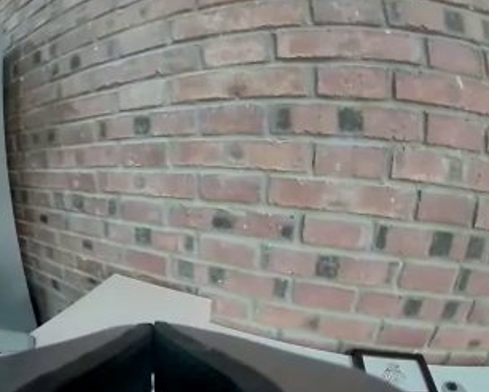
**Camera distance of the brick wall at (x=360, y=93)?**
36.9 cm

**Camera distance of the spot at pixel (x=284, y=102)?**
39.0 cm

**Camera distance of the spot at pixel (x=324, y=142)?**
39.2 cm

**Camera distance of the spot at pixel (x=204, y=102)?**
41.0 cm

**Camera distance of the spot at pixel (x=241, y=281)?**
45.5 cm

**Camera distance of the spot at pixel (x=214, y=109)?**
40.8 cm

